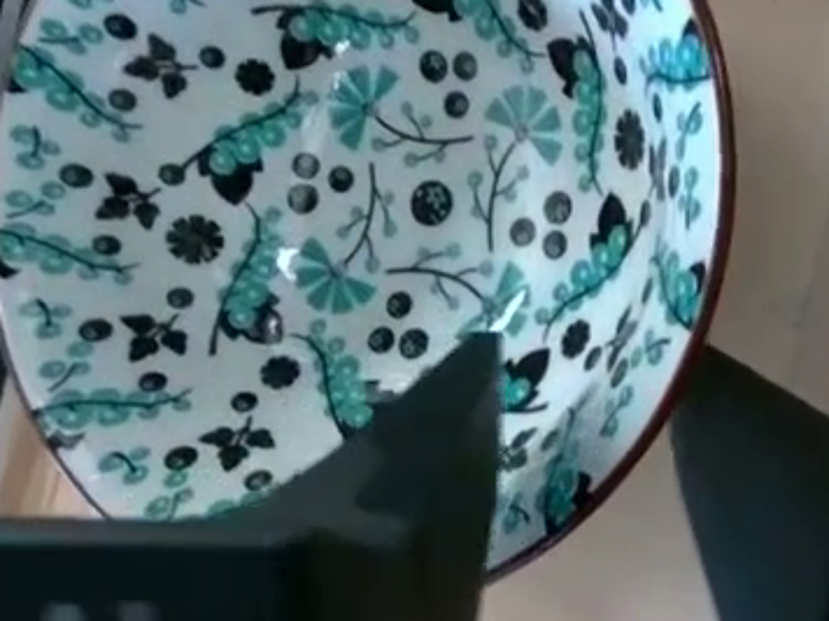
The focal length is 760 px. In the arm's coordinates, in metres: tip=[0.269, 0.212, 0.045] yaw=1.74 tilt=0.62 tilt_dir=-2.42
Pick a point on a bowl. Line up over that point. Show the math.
Bowl: pixel (362, 145)
Going straight down, the gripper lands at: (608, 376)
Gap right in the image ≈ -0.048 m
Gap up in the image ≈ 0.043 m
Image right, in the arm's axes = (cos(yaw), sin(yaw)) = (cos(1.74), sin(1.74)) = (-0.168, 0.986)
Image up, in the arm's axes = (-sin(yaw), cos(yaw)) = (-0.986, -0.168)
Move = gap right × image right + gap up × image up = -0.048 × (-0.168, 0.986) + 0.043 × (-0.986, -0.168) = (-0.034, -0.055) m
Target = tip + move = (0.269, 0.212) + (-0.034, -0.055) = (0.235, 0.157) m
Distance to move = √((-0.034)² + (-0.055)²) = 0.065 m
Lined up already (within 0.02 m)? 0.065 ≥ 0.02, so no
